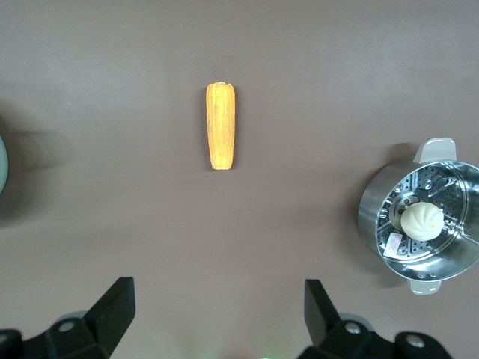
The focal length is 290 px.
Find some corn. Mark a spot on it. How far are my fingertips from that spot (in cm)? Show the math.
Where the fingertips would meet: pixel (222, 286), depth ≈ 16.4 cm
Corn: pixel (220, 93), depth ≈ 49.6 cm
Forward = object depth − fingertip depth = 49.6 − 16.4 = 33.2 cm
Right of the fingertips ≈ -2.5 cm
Down from the fingertips ≈ -21.0 cm
Distance = √(forward² + right² + down²) = √(33.2² + (-2.5)² + (-21.0)²) = 39.4 cm
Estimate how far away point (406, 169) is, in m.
0.536
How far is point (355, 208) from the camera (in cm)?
60.0
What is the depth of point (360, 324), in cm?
10.5
